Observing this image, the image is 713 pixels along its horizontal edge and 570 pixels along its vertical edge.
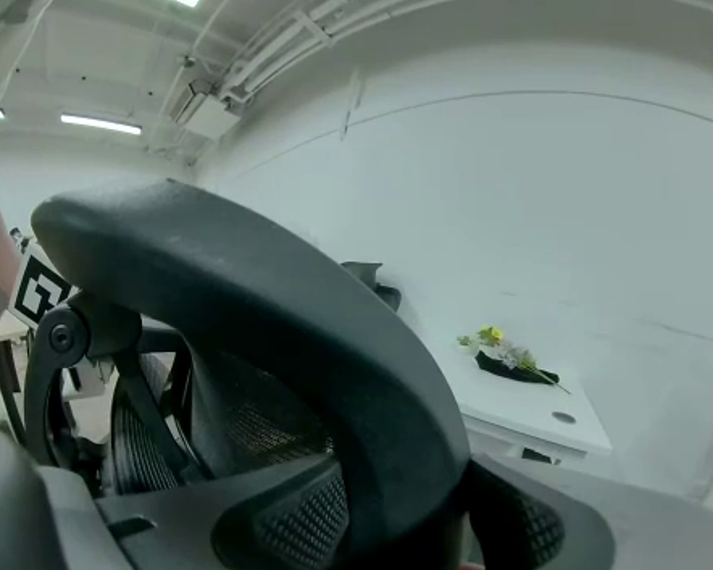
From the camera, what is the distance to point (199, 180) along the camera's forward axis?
4723 millimetres

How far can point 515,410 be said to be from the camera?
0.550m

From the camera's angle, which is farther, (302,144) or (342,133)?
(302,144)

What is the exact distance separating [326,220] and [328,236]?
139 mm

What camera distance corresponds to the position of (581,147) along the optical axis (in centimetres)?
87.7

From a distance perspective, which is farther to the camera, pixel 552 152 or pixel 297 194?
pixel 297 194

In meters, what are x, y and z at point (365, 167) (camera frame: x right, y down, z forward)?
(0.045, -0.860, 1.763)

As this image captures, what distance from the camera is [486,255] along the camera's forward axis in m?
1.154

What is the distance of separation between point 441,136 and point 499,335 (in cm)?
124.4

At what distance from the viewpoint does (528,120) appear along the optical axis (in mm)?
1064

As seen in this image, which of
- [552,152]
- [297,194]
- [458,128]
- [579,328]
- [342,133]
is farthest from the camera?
[297,194]

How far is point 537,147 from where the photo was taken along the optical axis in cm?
102.5

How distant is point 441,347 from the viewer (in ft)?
3.971

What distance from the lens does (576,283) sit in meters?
0.857

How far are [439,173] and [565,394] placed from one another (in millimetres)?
1331

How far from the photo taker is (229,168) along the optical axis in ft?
11.696

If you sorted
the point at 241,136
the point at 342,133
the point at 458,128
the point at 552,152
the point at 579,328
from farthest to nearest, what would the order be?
the point at 241,136
the point at 342,133
the point at 458,128
the point at 552,152
the point at 579,328

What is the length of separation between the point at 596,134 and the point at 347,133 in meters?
1.726

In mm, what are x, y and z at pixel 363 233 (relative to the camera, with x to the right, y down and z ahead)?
(45, -354, 1698)

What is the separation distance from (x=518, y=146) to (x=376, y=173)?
920mm

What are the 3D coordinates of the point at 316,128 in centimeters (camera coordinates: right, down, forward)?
(-40.8, -148.2, 223.2)

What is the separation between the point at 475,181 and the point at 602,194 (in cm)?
66.1

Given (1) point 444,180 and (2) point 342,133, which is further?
(2) point 342,133
